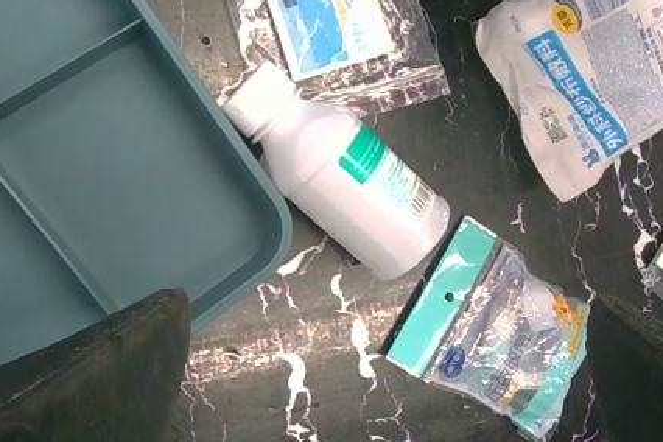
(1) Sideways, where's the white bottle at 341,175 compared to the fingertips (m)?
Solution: Left: 0.02 m
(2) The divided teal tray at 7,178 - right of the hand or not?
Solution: No
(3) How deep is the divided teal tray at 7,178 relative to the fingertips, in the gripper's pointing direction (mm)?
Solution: 98 mm
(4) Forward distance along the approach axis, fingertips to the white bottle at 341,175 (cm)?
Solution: 10 cm
